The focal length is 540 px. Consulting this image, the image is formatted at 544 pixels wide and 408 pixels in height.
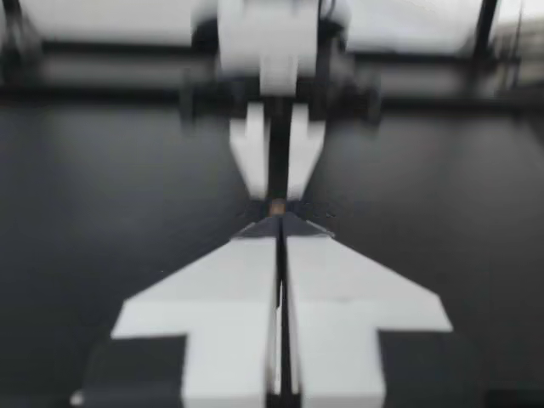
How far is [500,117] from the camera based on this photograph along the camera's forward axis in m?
0.709

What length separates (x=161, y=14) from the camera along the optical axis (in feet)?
2.864

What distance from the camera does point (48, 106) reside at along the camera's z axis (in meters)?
0.704

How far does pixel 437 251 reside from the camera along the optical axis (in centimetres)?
50.9

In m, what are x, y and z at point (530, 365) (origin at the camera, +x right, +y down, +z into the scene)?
(0.184, 0.126, 0.412)

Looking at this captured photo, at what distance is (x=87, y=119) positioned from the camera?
68.1 centimetres

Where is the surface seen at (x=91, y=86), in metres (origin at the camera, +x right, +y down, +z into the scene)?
(-0.261, -0.152, 0.716)

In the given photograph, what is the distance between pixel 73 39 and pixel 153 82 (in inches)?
8.38

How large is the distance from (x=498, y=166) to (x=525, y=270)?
0.555 ft

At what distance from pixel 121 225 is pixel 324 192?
209mm

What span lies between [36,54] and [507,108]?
2.306 feet

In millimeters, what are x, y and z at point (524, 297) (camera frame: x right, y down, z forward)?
(202, 83, 464)

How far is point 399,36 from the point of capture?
884mm

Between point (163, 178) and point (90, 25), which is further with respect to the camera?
point (90, 25)

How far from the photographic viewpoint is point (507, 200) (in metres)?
0.571

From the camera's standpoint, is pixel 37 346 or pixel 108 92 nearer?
pixel 37 346

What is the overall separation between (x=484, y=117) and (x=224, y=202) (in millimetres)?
372

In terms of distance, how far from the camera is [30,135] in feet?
2.126

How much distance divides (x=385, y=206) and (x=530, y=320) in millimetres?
178

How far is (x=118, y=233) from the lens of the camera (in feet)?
1.690

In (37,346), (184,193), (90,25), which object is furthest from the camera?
(90,25)

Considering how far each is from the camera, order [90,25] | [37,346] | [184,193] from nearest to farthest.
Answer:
[37,346] → [184,193] → [90,25]

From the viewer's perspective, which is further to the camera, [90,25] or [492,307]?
[90,25]
